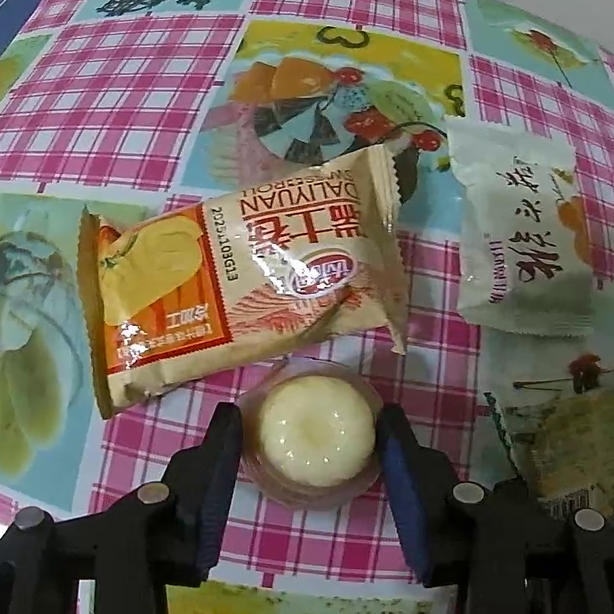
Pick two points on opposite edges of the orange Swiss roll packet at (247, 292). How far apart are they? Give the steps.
Actual size ≈ 4.7 cm
Opposite edges: (226, 195), (262, 359)
Size in the image = √((262 − 226)² + (359 − 195)²) = 168 px
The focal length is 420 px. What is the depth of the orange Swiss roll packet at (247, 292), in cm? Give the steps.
Depth = focal length × actual size ÷ size in the image = 420 × 4.7 ÷ 168 = 11.8 cm
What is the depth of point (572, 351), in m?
0.142
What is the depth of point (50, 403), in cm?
12.3
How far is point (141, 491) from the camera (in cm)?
7.8
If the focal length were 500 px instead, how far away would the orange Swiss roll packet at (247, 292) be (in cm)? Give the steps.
Depth = focal length × actual size ÷ size in the image = 500 × 4.7 ÷ 168 = 14.0 cm
